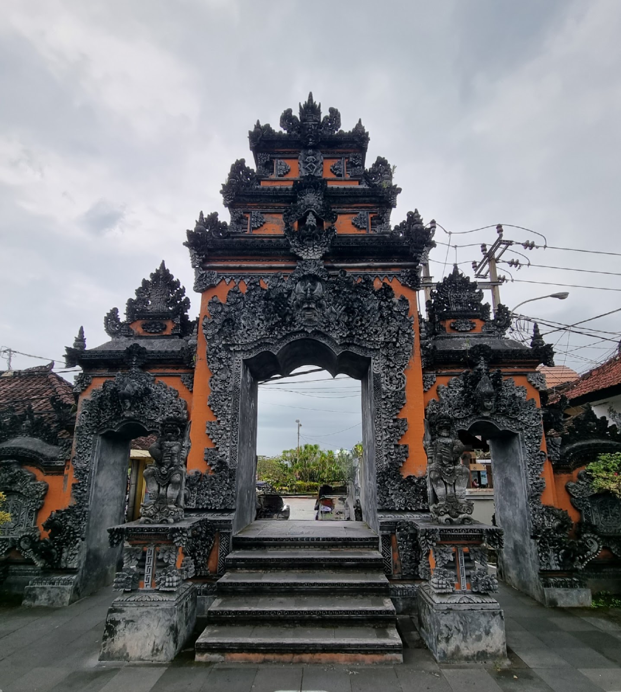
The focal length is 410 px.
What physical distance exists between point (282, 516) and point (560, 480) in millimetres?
9314

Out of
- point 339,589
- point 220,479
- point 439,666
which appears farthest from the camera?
point 220,479

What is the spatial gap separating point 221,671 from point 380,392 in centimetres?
479

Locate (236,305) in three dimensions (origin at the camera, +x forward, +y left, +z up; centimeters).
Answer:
(816, 148, 80)

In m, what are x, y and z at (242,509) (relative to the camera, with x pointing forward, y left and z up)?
(8.03, 1.34, -3.20)

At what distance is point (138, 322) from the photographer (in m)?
9.44

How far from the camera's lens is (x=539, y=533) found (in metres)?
7.67

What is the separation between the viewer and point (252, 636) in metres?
5.32

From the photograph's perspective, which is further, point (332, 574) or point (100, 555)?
point (100, 555)

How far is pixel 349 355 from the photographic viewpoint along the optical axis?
8.20m

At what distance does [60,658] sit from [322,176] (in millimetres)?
10336

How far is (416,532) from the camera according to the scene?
22.1 ft

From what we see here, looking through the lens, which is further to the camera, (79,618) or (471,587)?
(79,618)

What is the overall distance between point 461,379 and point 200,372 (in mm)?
5173

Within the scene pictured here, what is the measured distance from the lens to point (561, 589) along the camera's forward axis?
7414 millimetres

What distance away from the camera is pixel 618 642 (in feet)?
19.0

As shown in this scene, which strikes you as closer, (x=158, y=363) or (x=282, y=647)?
(x=282, y=647)

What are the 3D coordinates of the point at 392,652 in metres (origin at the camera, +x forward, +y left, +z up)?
(5.11, -1.03, -3.82)

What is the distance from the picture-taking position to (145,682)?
4688 mm

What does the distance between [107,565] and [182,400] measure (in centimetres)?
406

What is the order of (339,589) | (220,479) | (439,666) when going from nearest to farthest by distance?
(439,666), (339,589), (220,479)

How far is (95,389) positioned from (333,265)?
5614 millimetres

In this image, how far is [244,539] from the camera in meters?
7.13
